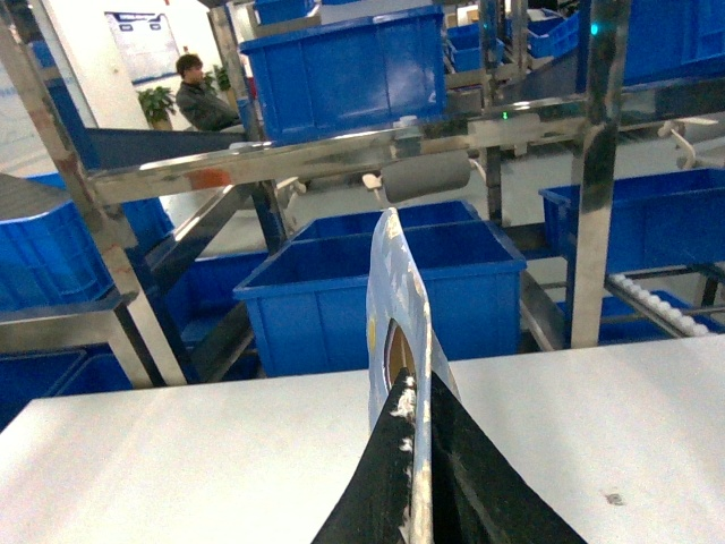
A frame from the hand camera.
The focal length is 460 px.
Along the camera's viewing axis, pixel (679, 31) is 51.4 centimeters out.
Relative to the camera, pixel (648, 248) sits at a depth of 103.5 centimeters.
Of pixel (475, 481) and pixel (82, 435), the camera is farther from pixel (82, 435).
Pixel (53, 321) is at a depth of 71.4 centimeters.
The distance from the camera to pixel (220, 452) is 61.1 centimeters.
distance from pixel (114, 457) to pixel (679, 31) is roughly 89.5 centimeters
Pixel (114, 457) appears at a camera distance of 63.4 centimeters.
